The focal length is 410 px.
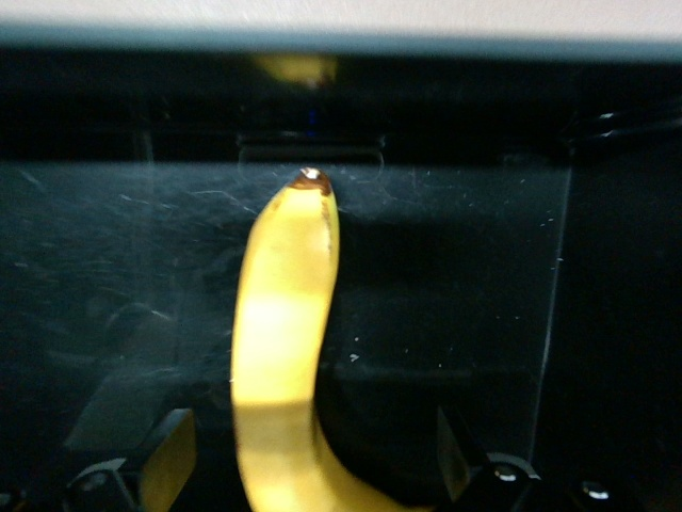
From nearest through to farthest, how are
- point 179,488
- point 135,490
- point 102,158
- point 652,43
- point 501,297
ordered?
1. point 652,43
2. point 135,490
3. point 179,488
4. point 102,158
5. point 501,297

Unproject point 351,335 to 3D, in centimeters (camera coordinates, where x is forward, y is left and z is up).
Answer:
(19.1, -0.3, -3.5)

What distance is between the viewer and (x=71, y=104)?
13.0cm

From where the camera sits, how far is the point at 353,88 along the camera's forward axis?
0.350 ft

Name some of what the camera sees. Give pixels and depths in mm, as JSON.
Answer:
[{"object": "box floor", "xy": [458, 277], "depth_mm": 187}, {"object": "banana", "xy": [282, 353], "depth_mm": 155}]

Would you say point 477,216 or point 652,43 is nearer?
point 652,43

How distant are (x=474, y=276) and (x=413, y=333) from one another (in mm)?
38

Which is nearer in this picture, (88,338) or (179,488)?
(179,488)

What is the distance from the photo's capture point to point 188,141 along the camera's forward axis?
0.549 feet

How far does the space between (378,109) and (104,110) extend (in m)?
0.09

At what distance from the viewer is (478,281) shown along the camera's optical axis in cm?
18.8

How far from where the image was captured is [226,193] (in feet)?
0.57

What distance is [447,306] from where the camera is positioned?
0.19 metres

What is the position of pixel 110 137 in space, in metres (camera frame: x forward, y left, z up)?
(0.165, 0.094, 0.050)

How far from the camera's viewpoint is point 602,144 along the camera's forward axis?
161 millimetres

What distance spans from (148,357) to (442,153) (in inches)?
6.30

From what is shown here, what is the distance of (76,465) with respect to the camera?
7.87 inches

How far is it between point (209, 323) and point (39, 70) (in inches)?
4.58
